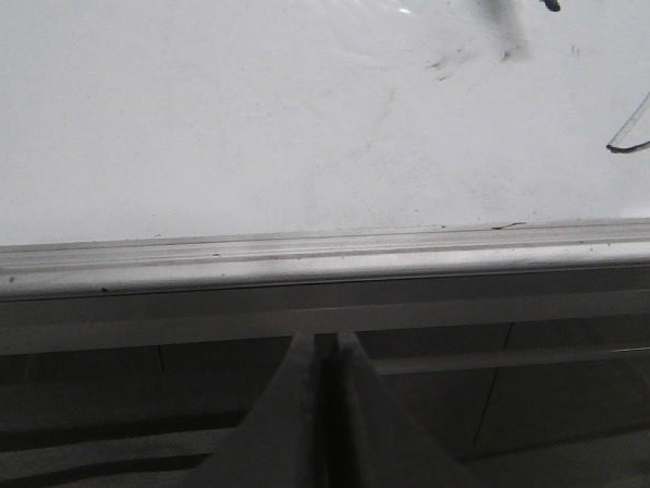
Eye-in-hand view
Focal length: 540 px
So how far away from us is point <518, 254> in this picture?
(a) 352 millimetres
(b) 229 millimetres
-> b
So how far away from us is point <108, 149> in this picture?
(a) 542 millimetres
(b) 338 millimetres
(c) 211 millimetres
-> c
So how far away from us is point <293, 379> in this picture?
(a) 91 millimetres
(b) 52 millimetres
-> a
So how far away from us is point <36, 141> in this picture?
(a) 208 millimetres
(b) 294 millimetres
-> a
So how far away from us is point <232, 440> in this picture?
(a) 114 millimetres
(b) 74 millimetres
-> b
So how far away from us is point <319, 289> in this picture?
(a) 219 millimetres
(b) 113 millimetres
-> a
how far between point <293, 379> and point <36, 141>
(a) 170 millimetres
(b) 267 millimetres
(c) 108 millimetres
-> a
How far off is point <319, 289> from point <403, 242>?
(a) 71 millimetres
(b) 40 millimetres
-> b
